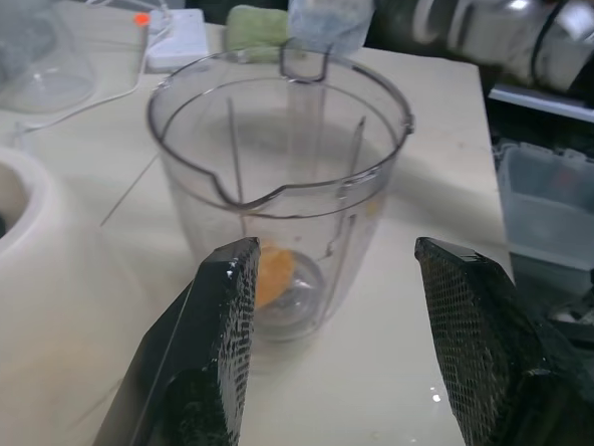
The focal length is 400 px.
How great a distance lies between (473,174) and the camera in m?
0.45

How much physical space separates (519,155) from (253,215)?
1.20 m

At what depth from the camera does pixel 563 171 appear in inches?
43.57

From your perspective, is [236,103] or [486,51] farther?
[486,51]

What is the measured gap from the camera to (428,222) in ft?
1.28

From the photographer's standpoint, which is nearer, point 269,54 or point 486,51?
point 269,54

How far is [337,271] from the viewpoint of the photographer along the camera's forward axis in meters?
0.23

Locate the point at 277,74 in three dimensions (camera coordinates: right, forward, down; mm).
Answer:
(-12, 242, -91)

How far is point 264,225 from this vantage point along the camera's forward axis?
6.44 inches

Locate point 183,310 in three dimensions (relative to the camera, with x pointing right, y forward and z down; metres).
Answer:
(-0.019, 0.067, 0.015)

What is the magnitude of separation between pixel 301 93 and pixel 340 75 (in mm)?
28

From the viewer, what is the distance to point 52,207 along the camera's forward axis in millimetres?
187

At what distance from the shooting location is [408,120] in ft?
0.61

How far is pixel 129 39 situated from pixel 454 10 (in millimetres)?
510

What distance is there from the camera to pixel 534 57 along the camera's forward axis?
310 millimetres

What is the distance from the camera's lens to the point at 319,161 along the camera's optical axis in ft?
0.90

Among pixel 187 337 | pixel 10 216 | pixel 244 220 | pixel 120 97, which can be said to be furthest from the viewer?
pixel 120 97

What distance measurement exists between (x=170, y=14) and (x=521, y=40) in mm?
549

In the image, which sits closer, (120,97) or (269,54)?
(269,54)

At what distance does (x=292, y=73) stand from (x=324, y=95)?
0.078ft

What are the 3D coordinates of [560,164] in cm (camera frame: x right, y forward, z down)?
(74.6, 110.1, -16.7)

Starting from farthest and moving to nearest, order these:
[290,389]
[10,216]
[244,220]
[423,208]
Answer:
[423,208]
[290,389]
[10,216]
[244,220]

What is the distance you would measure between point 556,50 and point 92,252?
1.158 ft
